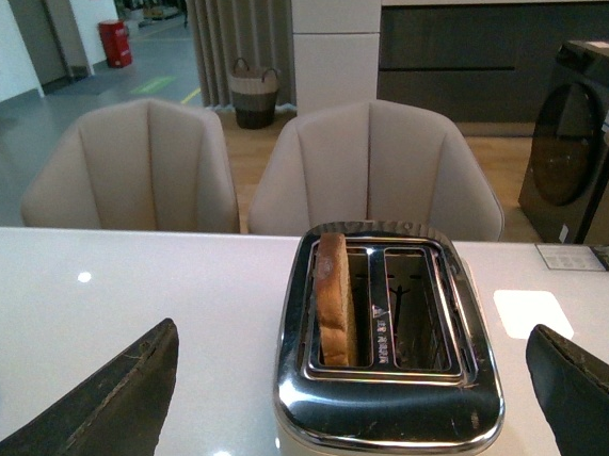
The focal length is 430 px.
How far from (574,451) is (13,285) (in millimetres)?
801

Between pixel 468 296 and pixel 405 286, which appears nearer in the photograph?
pixel 468 296

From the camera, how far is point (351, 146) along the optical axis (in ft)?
2.981

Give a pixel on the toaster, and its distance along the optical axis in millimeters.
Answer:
[386, 408], 254 millimeters

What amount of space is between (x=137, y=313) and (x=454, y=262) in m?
0.459

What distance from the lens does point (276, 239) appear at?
2.593 feet

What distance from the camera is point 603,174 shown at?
1592 millimetres

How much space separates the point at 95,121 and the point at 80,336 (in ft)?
1.862

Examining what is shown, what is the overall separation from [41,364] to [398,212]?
68.7cm

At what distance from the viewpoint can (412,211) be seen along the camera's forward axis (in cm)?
90.7

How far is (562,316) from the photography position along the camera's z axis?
0.580 meters

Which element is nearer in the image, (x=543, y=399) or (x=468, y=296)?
(x=543, y=399)

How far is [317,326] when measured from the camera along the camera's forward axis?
31.8cm

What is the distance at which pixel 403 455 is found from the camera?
0.777ft

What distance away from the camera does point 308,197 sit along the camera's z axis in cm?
89.3

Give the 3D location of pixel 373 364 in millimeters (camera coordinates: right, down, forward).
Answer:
(47, 93, 284)

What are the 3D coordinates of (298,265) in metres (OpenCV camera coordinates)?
(-0.006, 0.035, 0.390)

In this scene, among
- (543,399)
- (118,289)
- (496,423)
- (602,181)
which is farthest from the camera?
(602,181)
